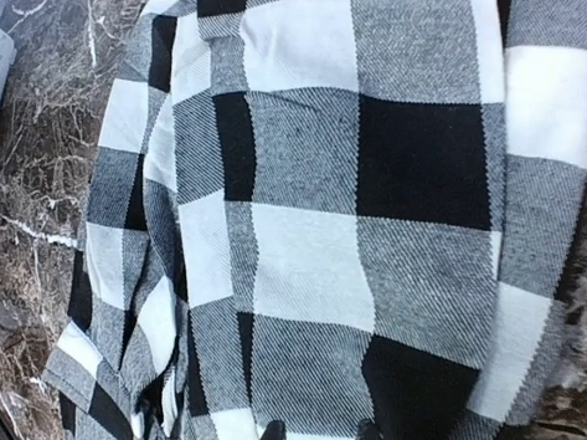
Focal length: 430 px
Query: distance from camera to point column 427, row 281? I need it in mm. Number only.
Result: 113
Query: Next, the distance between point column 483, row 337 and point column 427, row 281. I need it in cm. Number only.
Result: 2
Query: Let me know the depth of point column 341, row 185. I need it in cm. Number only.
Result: 13
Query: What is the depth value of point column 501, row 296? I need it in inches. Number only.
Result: 4
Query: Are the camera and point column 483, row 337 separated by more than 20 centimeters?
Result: no
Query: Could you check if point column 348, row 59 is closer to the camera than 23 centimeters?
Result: yes
